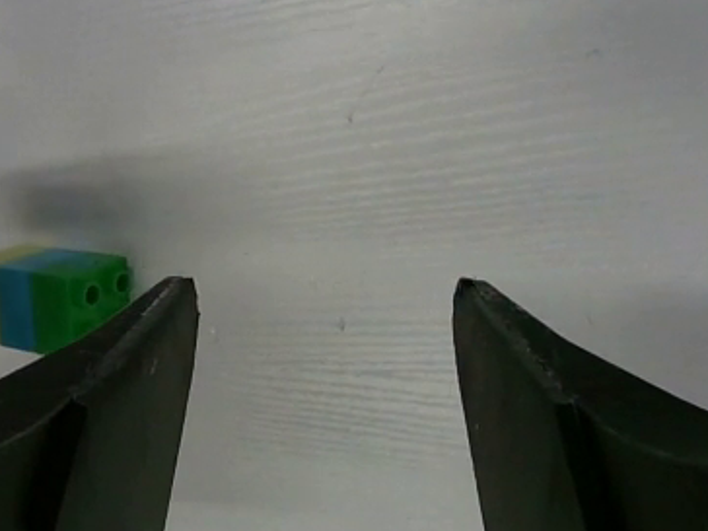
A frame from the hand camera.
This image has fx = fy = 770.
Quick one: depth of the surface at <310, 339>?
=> Roughly 10.4 inches.
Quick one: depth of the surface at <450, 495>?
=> Roughly 10.1 inches.
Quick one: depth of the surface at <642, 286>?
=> Roughly 8.4 inches.
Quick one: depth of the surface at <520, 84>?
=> Roughly 8.4 inches.
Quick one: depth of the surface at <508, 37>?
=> Roughly 8.3 inches.
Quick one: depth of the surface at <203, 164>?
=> Roughly 10.5 inches.
